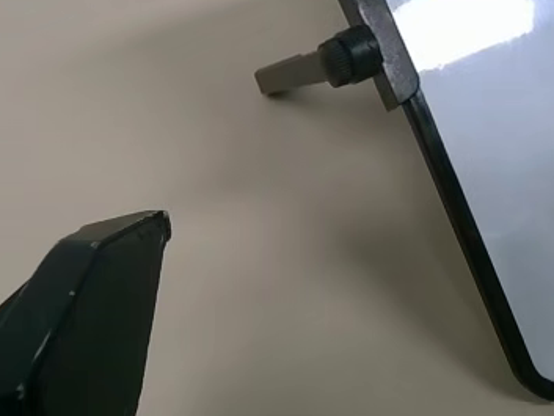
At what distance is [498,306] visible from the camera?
0.533ft

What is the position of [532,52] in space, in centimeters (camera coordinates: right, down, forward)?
(7.0, -4.3, 16.3)

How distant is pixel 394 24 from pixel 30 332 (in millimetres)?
121

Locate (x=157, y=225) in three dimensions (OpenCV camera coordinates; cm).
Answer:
(-1.9, 0.3, 10.3)

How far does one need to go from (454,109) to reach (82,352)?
120mm

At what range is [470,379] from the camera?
18.6 centimetres

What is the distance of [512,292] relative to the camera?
162 millimetres

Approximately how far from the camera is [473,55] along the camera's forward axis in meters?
0.161

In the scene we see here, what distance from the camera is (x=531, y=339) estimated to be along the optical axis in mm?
163

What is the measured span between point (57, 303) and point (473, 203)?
0.392 ft

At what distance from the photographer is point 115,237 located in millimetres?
84

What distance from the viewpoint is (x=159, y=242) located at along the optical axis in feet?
0.338

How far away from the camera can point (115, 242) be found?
0.272 ft

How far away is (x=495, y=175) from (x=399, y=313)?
5.9 cm

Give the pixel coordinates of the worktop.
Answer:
[60, 38]
